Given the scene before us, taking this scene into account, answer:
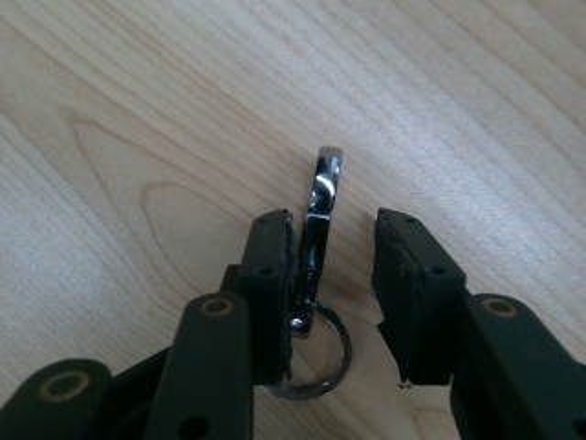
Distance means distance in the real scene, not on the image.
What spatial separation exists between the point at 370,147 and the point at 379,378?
6.6 cm

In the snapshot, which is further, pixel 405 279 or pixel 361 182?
pixel 361 182

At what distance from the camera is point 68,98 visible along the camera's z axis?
0.11m

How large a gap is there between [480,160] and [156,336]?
0.343 feet

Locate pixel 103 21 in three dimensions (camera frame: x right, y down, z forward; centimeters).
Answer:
(-5.3, -5.6, 11.2)

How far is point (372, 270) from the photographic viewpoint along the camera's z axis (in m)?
0.11

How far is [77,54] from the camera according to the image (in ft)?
0.37

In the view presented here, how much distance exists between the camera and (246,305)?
0.227 ft

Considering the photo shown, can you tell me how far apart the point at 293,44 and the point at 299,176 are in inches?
1.46

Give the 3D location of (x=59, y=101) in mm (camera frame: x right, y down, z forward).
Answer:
(-66, -33, 112)

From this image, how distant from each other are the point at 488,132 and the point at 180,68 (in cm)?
8.9

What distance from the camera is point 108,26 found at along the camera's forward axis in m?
0.11

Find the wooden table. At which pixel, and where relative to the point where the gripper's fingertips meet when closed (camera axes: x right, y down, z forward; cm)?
(97, 138), offset (-6.6, -2.9, 0.0)

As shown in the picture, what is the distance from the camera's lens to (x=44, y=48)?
0.11 metres

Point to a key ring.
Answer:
(328, 367)

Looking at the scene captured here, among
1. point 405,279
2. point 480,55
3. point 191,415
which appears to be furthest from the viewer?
point 480,55

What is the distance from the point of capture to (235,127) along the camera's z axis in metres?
0.11

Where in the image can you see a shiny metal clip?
[321, 228]

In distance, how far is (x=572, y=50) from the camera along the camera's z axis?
110mm

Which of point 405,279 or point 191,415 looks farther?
point 405,279
